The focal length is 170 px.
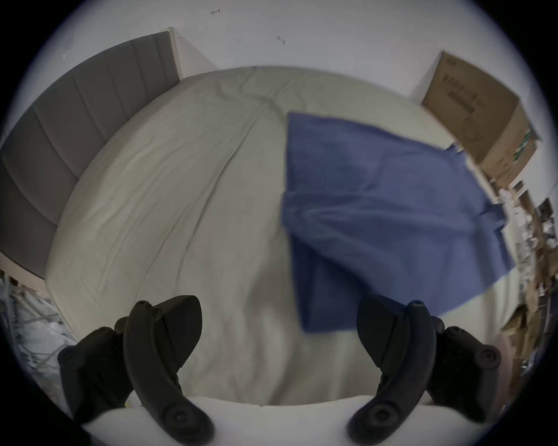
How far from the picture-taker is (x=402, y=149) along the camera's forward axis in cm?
22.9

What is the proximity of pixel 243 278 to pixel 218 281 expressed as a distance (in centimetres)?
2.2

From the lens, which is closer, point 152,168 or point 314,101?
point 152,168

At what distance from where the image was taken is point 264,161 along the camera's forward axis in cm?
19.0

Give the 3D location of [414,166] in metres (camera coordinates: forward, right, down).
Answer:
(0.209, 0.232, -0.098)

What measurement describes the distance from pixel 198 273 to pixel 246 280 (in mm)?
43

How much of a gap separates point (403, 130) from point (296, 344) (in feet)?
1.488

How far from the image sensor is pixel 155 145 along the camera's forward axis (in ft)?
0.717

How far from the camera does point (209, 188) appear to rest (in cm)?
17.0

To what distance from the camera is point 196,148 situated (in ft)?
0.673

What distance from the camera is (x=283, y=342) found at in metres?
0.103

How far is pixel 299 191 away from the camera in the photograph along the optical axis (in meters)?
0.169

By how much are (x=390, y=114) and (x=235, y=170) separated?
0.443m

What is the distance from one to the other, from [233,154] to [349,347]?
0.243m

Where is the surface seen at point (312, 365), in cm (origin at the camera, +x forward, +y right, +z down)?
(9.6, 2.6, 11.1)

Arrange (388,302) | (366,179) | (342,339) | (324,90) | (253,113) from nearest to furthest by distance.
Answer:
(388,302) < (342,339) < (366,179) < (253,113) < (324,90)

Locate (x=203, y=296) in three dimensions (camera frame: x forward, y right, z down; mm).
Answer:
(117, -62, 59)

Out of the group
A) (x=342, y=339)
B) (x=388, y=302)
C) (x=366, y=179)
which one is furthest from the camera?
(x=366, y=179)

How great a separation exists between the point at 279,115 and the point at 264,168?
0.144m

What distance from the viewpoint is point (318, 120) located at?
246mm

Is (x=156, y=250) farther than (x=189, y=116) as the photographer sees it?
No

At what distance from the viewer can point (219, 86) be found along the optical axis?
358mm
